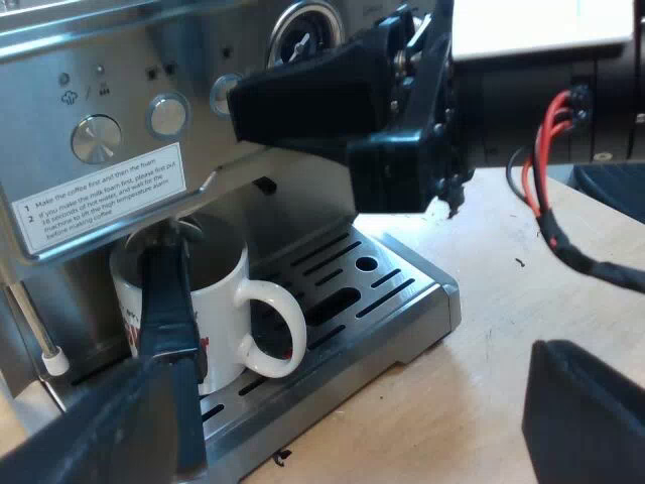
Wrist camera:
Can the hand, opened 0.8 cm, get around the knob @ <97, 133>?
No
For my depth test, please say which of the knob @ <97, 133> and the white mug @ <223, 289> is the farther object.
The white mug
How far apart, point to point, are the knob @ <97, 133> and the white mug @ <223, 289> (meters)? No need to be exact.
0.14 m
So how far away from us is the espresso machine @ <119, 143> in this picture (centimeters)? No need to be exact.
24 cm
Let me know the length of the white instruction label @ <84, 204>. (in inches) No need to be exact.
3 in
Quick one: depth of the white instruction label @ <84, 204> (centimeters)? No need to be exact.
24 cm
